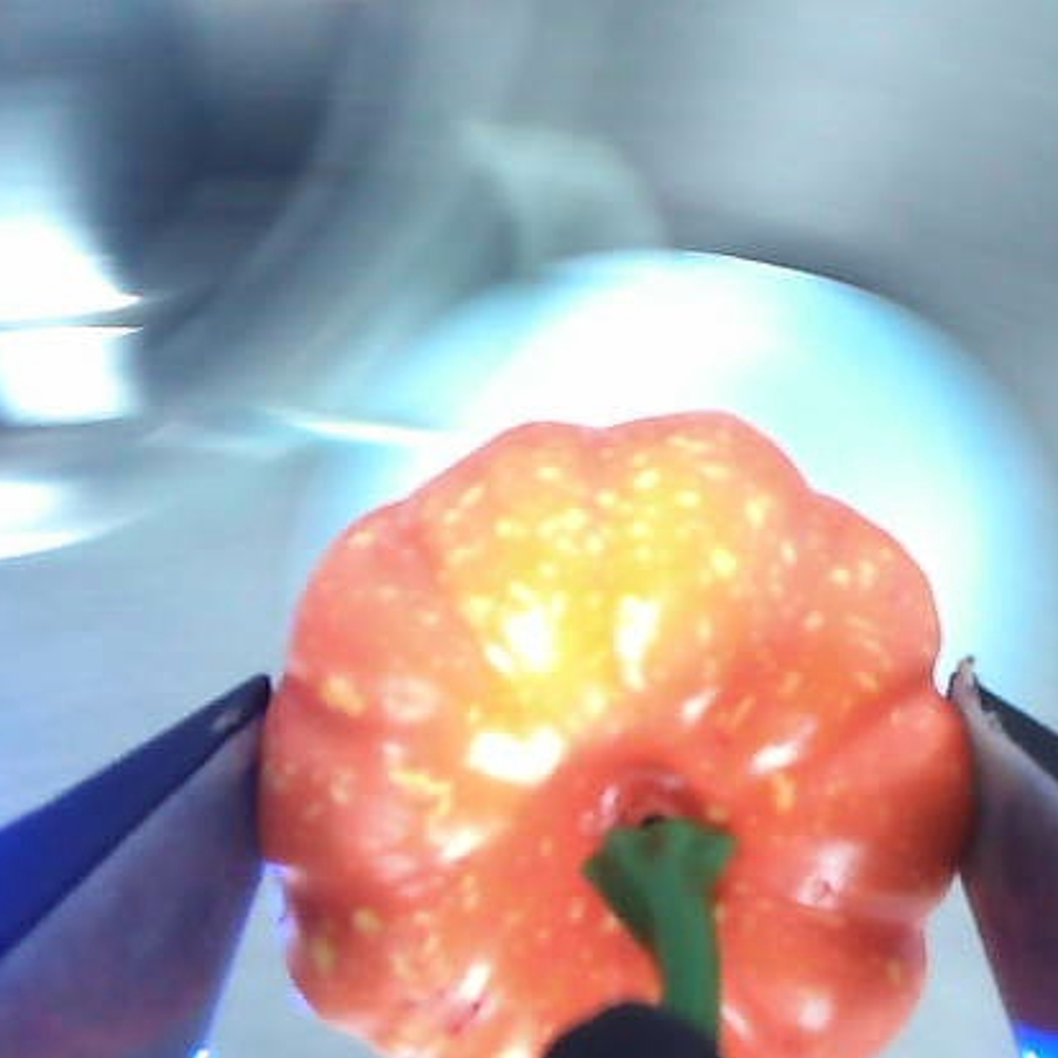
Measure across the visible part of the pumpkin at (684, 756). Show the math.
Physical size ~ 7.2 cm
Endpoints: (264, 756), (964, 756)
Size in the image = 964 - 264 = 700 px
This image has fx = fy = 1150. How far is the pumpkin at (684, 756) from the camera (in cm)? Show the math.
Depth = focal length * physical size / size in the image = 1150 * 7.2 / 700 = 11.8 cm
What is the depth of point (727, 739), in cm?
11.4
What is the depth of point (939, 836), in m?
0.12
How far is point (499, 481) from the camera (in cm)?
12.0
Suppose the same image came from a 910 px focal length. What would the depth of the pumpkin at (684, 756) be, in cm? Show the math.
Depth = focal length * physical size / size in the image = 910 * 7.2 / 700 = 9.4 cm
